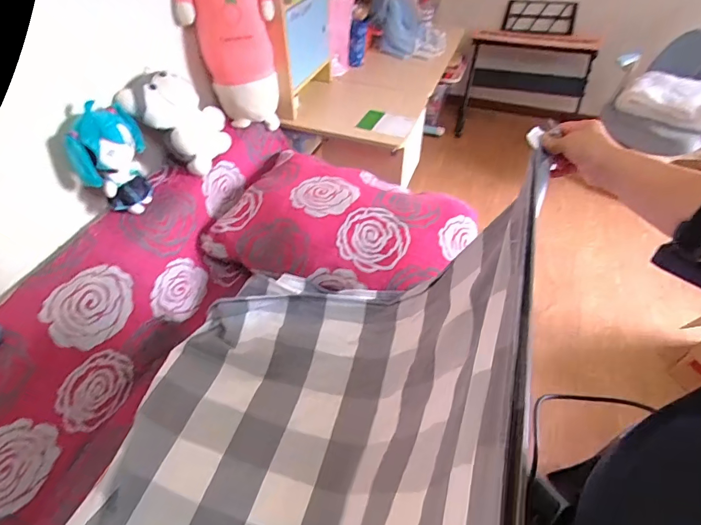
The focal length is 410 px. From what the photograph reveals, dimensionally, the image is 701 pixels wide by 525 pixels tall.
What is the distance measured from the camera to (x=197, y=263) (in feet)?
3.798

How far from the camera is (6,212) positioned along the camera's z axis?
89.9 cm

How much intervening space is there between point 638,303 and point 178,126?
71.46 inches

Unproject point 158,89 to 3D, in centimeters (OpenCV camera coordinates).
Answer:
(-49.5, -44.7, 105.4)

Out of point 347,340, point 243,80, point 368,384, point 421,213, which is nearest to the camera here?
point 368,384

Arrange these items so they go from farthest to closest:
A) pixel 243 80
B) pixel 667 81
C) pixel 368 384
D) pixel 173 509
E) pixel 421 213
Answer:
pixel 667 81 → pixel 243 80 → pixel 421 213 → pixel 368 384 → pixel 173 509

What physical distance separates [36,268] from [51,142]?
0.933ft

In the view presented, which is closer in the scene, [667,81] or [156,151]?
[156,151]

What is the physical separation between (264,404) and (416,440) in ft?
1.364

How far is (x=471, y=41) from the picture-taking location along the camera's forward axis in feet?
8.352

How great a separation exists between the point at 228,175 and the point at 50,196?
0.456 metres

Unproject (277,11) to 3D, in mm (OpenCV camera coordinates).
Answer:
(-224, -771, 1249)

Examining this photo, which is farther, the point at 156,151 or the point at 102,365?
the point at 156,151

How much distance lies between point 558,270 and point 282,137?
133.3 centimetres

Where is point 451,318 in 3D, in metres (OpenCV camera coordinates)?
(0.179, 0.100, 0.727)

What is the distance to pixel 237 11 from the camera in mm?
1173

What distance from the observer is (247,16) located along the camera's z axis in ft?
3.934

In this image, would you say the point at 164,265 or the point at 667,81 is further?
the point at 667,81

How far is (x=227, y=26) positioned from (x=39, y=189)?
2.232 feet

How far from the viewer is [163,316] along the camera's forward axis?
3.510 feet

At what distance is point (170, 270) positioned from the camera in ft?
3.476

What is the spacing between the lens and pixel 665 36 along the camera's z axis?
77.73 inches

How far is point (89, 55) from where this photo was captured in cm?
100.8
